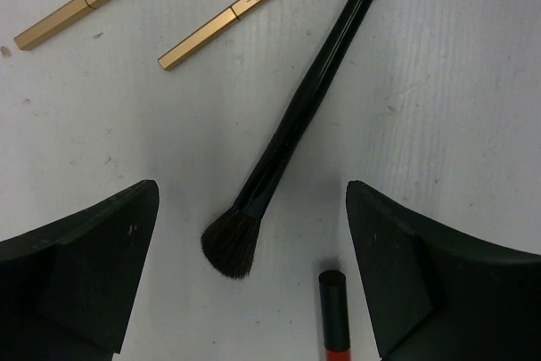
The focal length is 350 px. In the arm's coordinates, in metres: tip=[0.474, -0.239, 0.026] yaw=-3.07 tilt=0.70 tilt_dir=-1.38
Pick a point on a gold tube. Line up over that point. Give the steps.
Gold tube: pixel (78, 4)
Spot straight below the gripper: (254, 181)
Error right in the image ≈ -0.075 m
Error up in the image ≈ 0.080 m
Image right, in the arm's axes = (cos(yaw), sin(yaw)) = (cos(-3.07), sin(-3.07)) = (-0.997, -0.072)
Image up, in the arm's axes = (-sin(yaw), cos(yaw)) = (0.072, -0.997)
Move = error right × image right + error up × image up = -0.075 × (-0.997, -0.072) + 0.080 × (0.072, -0.997) = (0.081, -0.074) m
Target = tip + move = (0.474, -0.239) + (0.081, -0.074) = (0.555, -0.313) m
Distance to move = √(0.081² + (-0.074)²) = 0.110 m
Lined up to begin with (within 0.02 m)? 0.110 ≥ 0.02, so no
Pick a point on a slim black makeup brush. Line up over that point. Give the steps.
Slim black makeup brush: pixel (229, 240)
Spot straight below the gripper: (254, 181)
Error right in the image ≈ -0.012 m
Error up in the image ≈ -0.030 m
Image right, in the arm's axes = (cos(yaw), sin(yaw)) = (cos(-3.07), sin(-3.07)) = (-0.997, -0.072)
Image up, in the arm's axes = (-sin(yaw), cos(yaw)) = (0.072, -0.997)
Move = error right × image right + error up × image up = -0.012 × (-0.997, -0.072) + (-0.030) × (0.072, -0.997) = (0.010, 0.031) m
Target = tip + move = (0.474, -0.239) + (0.010, 0.031) = (0.484, -0.208) m
Distance to move = √(0.010² + 0.031²) = 0.033 m
Lined up to begin with (within 0.02 m)? 0.033 ≥ 0.02, so no
